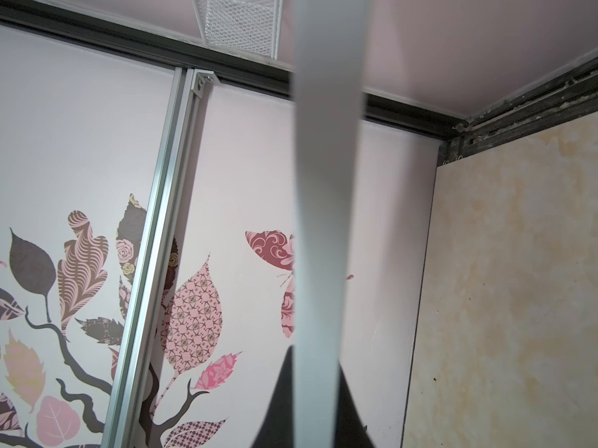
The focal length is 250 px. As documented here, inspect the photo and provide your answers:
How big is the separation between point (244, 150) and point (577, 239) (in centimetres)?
41.3

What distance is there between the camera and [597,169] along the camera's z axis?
0.205 meters

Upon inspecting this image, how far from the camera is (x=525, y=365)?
9.44 inches

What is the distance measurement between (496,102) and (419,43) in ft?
0.570

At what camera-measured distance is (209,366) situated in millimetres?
413

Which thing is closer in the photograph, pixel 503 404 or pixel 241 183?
pixel 503 404

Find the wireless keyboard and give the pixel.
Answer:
[324, 193]

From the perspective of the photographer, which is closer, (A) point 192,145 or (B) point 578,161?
(B) point 578,161

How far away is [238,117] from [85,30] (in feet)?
0.783

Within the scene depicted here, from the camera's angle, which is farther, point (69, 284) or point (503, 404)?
point (69, 284)

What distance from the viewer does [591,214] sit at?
0.205 meters

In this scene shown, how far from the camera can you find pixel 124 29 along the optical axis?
14.20 inches

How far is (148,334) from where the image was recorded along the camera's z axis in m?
0.384

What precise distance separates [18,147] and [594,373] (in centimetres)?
71.6

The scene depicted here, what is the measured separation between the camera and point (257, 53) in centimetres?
34.4

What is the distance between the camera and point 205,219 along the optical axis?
0.414 metres

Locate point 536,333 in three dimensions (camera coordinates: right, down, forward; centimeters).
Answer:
(22.5, 9.7, 23.4)

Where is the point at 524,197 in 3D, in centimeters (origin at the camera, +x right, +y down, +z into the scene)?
(24.6, -2.7, 26.5)
